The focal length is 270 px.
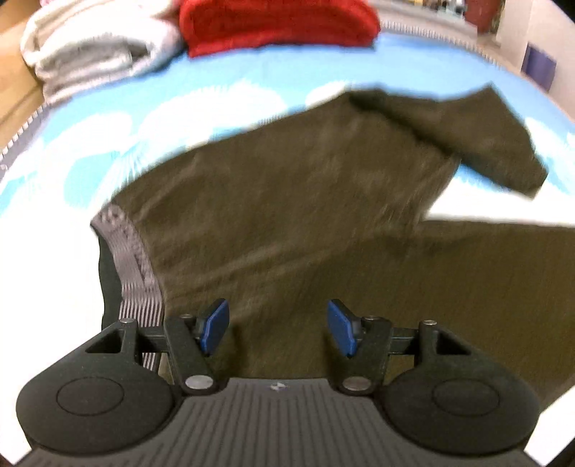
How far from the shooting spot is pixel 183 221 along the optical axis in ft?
0.83

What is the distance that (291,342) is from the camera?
0.601 feet

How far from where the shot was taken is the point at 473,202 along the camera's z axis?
26.5cm

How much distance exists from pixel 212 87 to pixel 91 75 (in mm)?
486

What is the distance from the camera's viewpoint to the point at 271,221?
25.1 cm

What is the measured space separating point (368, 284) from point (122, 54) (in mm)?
850

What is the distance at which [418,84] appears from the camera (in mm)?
500

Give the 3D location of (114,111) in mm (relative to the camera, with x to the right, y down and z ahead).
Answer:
(-403, -308, 505)

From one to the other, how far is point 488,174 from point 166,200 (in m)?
0.44

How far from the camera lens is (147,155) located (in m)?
0.38

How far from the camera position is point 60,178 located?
1.269 feet

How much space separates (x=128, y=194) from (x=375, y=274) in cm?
28.1

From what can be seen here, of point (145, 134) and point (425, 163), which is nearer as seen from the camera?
point (425, 163)

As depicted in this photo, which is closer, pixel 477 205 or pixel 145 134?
pixel 477 205

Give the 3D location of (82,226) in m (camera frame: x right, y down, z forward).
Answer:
(-0.277, -0.014, 0.298)

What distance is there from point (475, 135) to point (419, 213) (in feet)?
0.77

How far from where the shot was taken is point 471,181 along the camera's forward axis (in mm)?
288

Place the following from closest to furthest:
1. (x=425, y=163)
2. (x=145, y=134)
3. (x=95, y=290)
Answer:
(x=95, y=290), (x=425, y=163), (x=145, y=134)

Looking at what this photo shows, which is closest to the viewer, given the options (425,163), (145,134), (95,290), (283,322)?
(283,322)

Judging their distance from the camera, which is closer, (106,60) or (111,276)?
(111,276)

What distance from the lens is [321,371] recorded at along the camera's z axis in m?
0.17

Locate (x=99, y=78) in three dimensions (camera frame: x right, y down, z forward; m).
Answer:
(-0.572, -0.508, 0.584)

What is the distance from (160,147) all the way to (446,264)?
43.4 cm
